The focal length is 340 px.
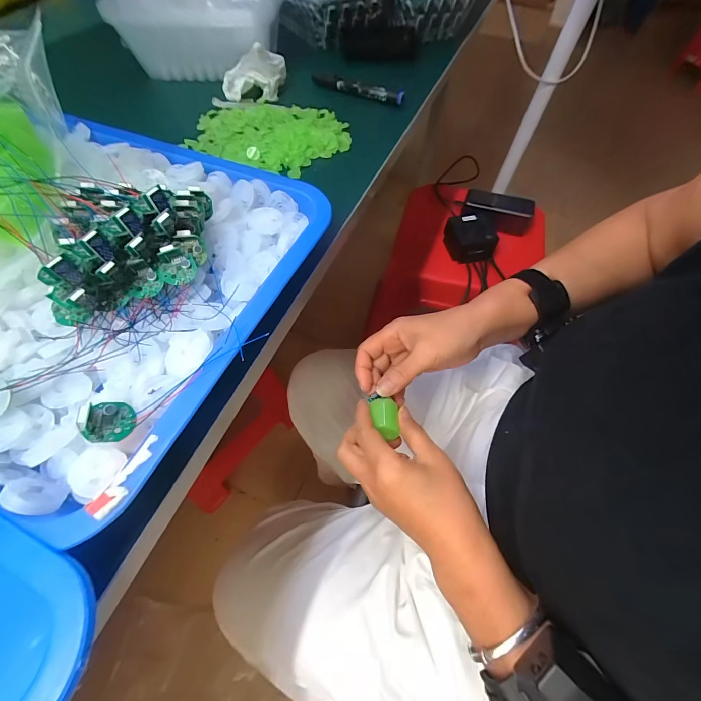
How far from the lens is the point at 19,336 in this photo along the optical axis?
220 mm

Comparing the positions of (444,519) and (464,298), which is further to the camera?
(464,298)

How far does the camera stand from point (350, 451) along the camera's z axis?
0.958 ft

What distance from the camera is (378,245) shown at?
1.257 meters

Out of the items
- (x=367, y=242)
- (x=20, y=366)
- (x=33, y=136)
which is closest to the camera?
(x=20, y=366)

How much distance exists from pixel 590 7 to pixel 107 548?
1.145 m

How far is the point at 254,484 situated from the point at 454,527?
0.746 meters

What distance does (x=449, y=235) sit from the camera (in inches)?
24.92

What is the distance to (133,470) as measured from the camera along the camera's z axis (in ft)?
0.557

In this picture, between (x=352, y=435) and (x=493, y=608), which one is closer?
(x=493, y=608)

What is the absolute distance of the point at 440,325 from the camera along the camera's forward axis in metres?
0.318

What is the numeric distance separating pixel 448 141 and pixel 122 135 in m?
1.651

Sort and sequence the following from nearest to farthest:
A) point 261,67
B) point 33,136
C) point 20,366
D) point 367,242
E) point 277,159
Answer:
point 20,366 → point 33,136 → point 277,159 → point 261,67 → point 367,242

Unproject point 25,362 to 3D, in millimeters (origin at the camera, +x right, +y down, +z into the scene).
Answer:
(-206, 8, 213)

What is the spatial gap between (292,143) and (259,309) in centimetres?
23.4

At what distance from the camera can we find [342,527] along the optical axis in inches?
16.41

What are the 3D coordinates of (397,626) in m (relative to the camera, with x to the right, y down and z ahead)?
(0.045, 0.265, 0.322)

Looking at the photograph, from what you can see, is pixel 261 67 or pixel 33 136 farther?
pixel 261 67

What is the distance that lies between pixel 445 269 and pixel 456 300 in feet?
0.204

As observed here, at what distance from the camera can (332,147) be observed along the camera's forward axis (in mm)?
372

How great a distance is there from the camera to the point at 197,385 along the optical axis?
0.196m

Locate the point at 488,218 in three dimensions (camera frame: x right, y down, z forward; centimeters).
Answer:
(25.8, -24.8, 62.8)

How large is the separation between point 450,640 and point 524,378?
0.283 meters
